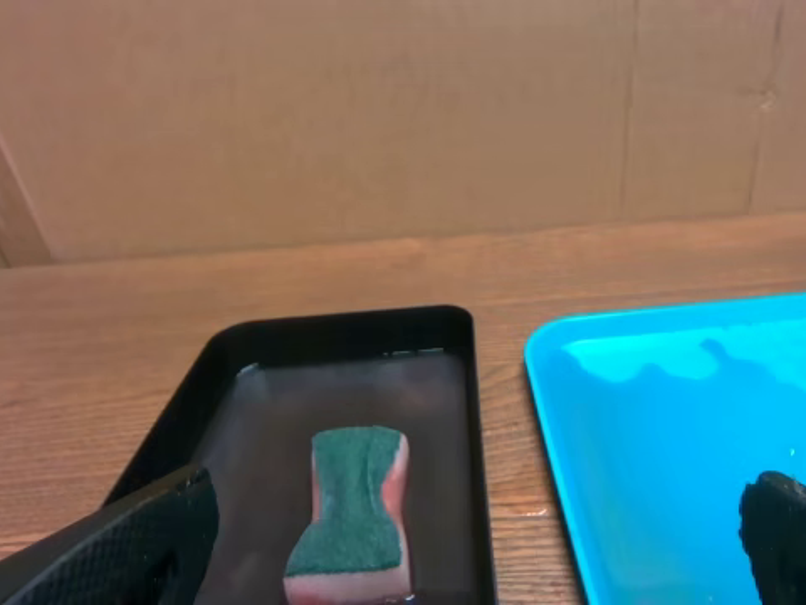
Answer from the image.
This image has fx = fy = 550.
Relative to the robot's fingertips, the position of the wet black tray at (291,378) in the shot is higher.
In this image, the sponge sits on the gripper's left.
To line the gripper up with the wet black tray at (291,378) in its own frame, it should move 14.0 cm left and 15.1 cm down.
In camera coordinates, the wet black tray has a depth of 39.8 cm.
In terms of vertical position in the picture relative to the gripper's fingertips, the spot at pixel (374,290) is further up.
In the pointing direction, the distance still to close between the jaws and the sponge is 9.4 cm.
